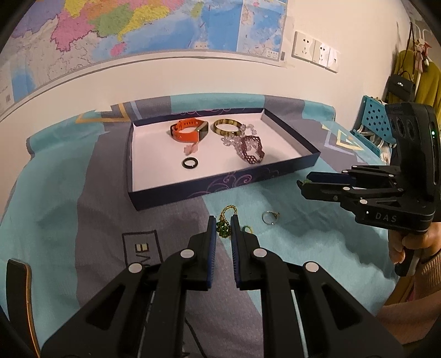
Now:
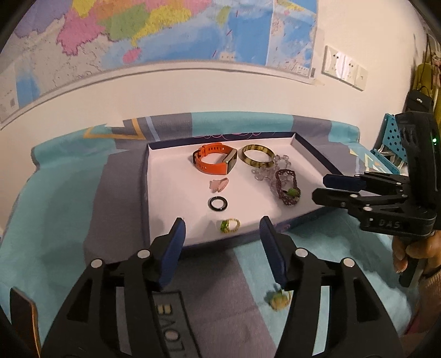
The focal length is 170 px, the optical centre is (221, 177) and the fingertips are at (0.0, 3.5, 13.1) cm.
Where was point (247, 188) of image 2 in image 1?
[216, 152]
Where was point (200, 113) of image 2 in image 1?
[178, 95]
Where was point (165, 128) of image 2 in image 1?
[147, 109]
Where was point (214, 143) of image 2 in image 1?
[189, 118]
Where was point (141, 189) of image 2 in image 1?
[127, 153]
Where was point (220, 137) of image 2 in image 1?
[194, 113]
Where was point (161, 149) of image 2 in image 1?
[143, 125]
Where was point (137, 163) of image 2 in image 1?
[124, 139]
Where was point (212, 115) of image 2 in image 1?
[188, 97]
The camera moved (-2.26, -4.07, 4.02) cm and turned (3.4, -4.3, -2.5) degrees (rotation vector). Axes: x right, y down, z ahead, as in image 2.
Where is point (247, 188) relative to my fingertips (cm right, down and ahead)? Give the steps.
Same point in image 1: (216, 152)
Lens distortion: small
Without the rotation = (216, 152) rotated by (-3.4, 4.3, 2.5) degrees = (230, 162)
Disparity in y = 162 - 188 = -26 px
Pixels from centre = 162 - 177 = -15 px
Depth = (focal length · move down - pixels from centre · move ahead) / disparity = (170 · (-4.07) - (-15) · 4.02) / (-26) = (-691.9 - (-60.3)) / (-26) = -631.6 / (-26) = 24.3 cm
Right of the camera = (x - centre x) · depth / focal length = (247 - 221) · 24.3 / 170 = 3.7 cm
Down from the camera = (y - centre y) · depth / focal length = (188 - 177) · 24.3 / 170 = 1.6 cm
From the fingertips = (right, down, depth) - fingertips = (3.7, 1.6, 24.3) - (0.0, 3.5, 13.1) = (3.7, -1.9, 11.2) cm
If I closed now, would that point be between the fingertips? no
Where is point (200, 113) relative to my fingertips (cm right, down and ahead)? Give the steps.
Same point in image 1: (178, 95)
Lens distortion: too large to triangulate
Depth by eye ≈ 33.3 cm
Right of the camera ≈ -4.4 cm
Down from the camera ≈ -13.5 cm
From the fingertips = (right, down, depth) - fingertips = (-4.4, -13.5, 33.3) - (0.0, 3.5, 13.1) = (-4.4, -17.0, 20.2) cm
If I closed now, would that point be between the fingertips? no
